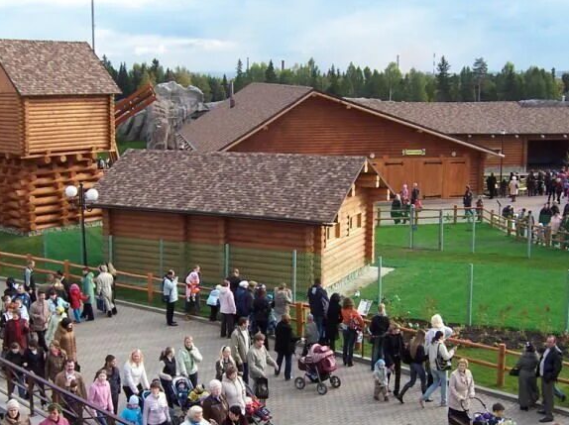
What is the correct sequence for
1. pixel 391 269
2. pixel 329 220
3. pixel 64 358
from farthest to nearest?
pixel 391 269, pixel 329 220, pixel 64 358

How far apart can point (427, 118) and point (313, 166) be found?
3288 cm

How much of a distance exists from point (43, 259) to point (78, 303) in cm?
505

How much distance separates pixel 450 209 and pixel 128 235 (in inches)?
620

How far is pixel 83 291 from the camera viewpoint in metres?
23.9

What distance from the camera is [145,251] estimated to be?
2745 centimetres

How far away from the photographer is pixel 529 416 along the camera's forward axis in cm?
1667

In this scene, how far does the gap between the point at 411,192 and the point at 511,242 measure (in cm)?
1062

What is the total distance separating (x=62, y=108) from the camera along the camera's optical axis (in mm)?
34703

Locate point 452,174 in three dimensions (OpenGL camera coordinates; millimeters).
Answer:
(9025, 2018, -48824)

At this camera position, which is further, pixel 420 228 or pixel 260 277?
pixel 420 228

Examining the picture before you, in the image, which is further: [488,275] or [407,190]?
[407,190]

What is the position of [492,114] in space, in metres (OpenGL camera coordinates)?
(13.41, 6.33, -58.91)

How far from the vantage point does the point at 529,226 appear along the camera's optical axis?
106ft

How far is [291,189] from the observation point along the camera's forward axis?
25.6 meters

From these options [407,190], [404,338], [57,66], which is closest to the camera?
[404,338]

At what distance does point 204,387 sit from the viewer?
17.8 meters

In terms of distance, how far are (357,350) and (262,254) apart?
5434 mm

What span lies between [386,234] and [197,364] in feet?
66.9

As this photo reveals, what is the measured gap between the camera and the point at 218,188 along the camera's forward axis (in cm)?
2669

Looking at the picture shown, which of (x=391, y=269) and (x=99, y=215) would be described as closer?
(x=391, y=269)

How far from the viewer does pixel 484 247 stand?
33873 millimetres

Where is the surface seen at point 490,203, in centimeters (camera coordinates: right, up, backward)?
(1063, 45, -4700)
